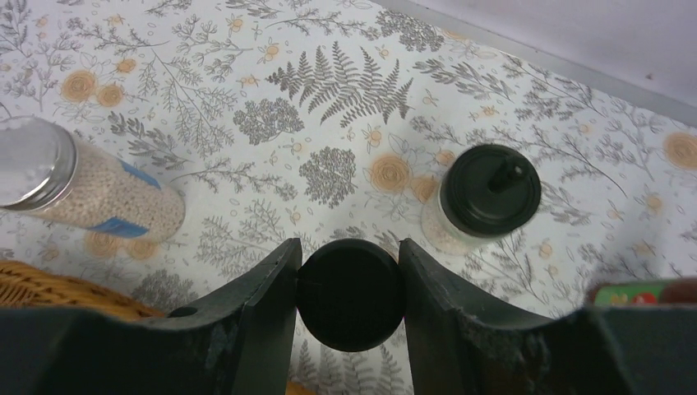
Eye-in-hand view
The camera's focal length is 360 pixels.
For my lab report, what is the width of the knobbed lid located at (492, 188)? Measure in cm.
5.9 cm.
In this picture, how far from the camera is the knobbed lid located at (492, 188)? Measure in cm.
22.6 cm.
